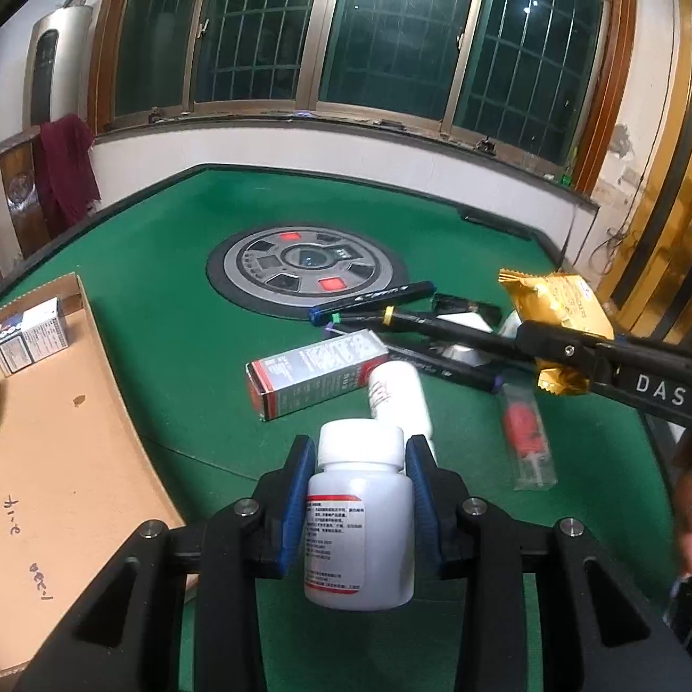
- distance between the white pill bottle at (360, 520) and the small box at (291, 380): 121 millimeters
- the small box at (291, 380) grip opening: 38 millimeters
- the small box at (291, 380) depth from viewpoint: 193 millimeters
